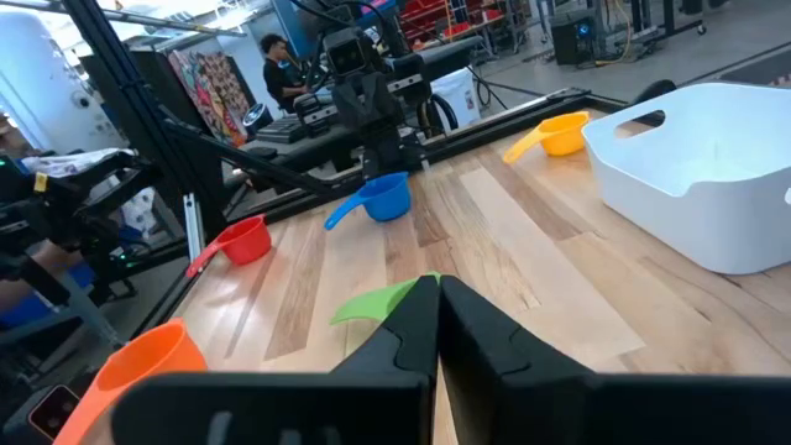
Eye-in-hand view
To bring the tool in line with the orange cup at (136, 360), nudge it left.
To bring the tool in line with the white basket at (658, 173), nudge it right.
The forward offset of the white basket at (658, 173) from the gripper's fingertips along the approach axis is 13.1in.
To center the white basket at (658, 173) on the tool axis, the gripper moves 10.6in right and 1.7in down.
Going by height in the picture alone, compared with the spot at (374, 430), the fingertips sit higher.
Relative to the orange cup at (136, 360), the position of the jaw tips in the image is higher.
